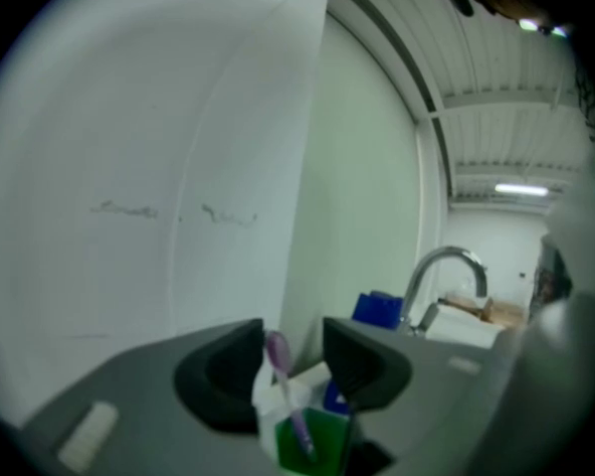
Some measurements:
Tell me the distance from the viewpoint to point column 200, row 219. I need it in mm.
About 96 mm from the camera.
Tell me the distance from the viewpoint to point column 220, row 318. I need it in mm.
About 107 mm from the camera.
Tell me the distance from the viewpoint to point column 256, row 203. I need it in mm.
About 121 mm from the camera.
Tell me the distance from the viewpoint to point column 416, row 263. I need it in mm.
About 1222 mm from the camera.
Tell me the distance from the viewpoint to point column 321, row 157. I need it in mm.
About 374 mm from the camera.
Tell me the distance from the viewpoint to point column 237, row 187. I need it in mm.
About 110 mm from the camera.
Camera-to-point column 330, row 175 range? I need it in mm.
About 398 mm.
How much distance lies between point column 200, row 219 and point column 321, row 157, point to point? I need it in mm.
Around 368 mm.
